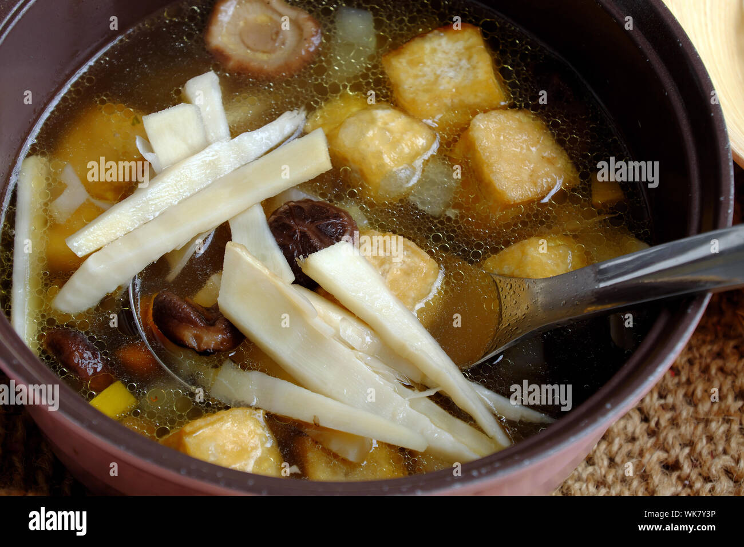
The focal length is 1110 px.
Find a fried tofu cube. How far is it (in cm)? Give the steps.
Position in the image: (445, 76)
Opposite edges: (382, 64), (506, 90)
Size in pixels = √((506 - 382)² + (90 - 64)²) = 127 px
Physical size ≈ 3.4 cm
Depth = focal length × physical size / size in pixels = 1110 × 3.4 / 127 = 29.7 cm
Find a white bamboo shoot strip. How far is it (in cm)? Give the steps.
Position in the image: (193, 219)
Opposite edges: (52, 304), (324, 141)
Size in pixels = √((324 - 52)² + (304 - 141)²) = 317 px
Physical size ≈ 7.5 cm
Depth = focal length × physical size / size in pixels = 1110 × 7.5 / 317 = 26.3 cm
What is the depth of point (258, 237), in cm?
26.4
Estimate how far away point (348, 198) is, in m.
0.284
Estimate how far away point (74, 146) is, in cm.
28.7
